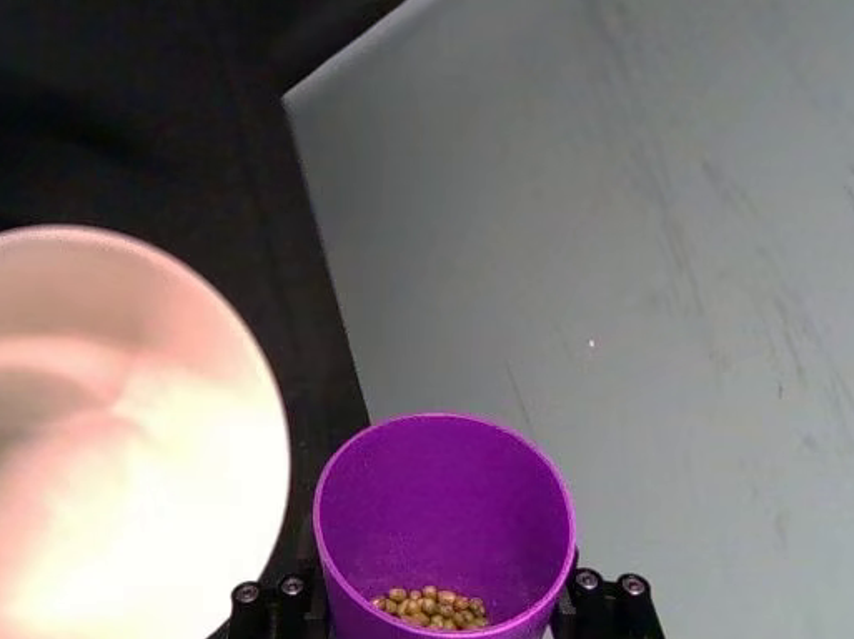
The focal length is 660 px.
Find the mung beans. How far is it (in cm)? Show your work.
Location: (431, 608)
Edge pixels: (382, 597), (486, 620)
Size in the image = sqrt((486 - 382)^2 + (620 - 597)^2) = 107 px
Real size ≈ 2.6 cm
Distance = focal length * real size / size in the image = 660 * 2.6 / 107 = 16.0 cm
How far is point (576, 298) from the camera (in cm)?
64.6
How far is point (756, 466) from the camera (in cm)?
54.6
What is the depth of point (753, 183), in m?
0.554
